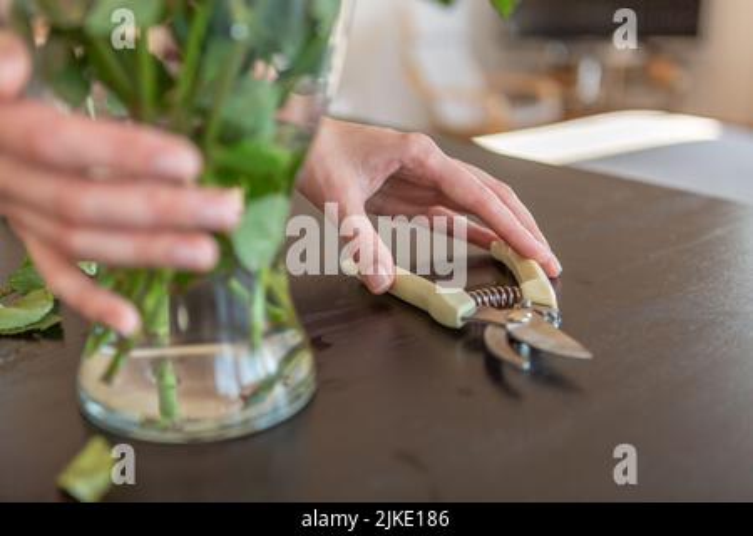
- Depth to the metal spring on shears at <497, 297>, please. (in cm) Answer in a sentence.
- From the lens, the metal spring on shears at <497, 297> is about 88.0 cm away.
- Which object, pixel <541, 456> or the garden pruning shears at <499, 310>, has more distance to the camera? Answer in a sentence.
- Between pixel <541, 456> and the garden pruning shears at <499, 310>, the one lying at greater depth is the garden pruning shears at <499, 310>.
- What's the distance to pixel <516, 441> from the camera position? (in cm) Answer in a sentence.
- The estimated depth of pixel <516, 441> from the camera is 73.6 cm.
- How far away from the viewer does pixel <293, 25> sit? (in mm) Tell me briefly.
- The z-distance from the camera to pixel <293, 25> is 690 mm.
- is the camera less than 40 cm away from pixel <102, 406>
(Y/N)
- N
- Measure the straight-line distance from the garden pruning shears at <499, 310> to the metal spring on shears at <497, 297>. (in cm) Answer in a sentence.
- From the garden pruning shears at <499, 310> to the metal spring on shears at <497, 297> it is 2.8 cm.
